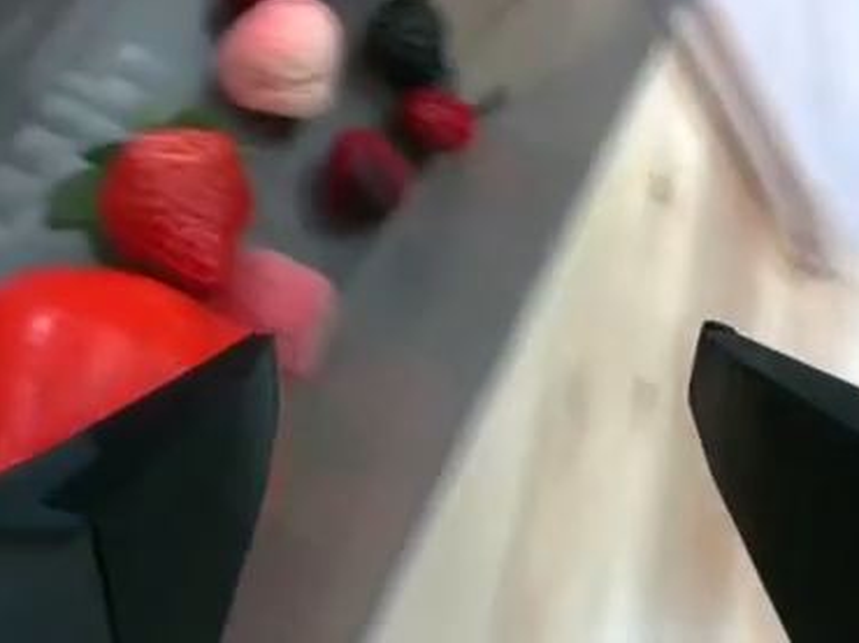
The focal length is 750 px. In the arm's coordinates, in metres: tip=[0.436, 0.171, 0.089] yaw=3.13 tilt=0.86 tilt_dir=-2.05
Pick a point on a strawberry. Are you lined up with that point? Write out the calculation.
Strawberry: at (175, 189)
Where the gripper would land if lowered straight down: (284, 436)
Gap right in the picture: about -0.038 m
Gap up in the picture: about 0.042 m
Picture right, in the arm's axes = (cos(yaw), sin(yaw)) = (cos(3.13), sin(3.13)) = (-1.000, 0.012)
Picture up, in the arm's axes = (-sin(yaw), cos(yaw)) = (-0.012, -1.000)
Move = gap right * picture right + gap up * picture up = -0.038 * (-1.000, 0.012) + 0.042 * (-0.012, -1.000) = (0.037, -0.042) m
Goal = tip + move = (0.436, 0.171) + (0.037, -0.042) = (0.473, 0.129) m
Length of the move = sqrt(0.037^2 + (-0.042)^2) = 0.056 m
Lined up (within 0.02 m)? 0.056 >= 0.02, so no
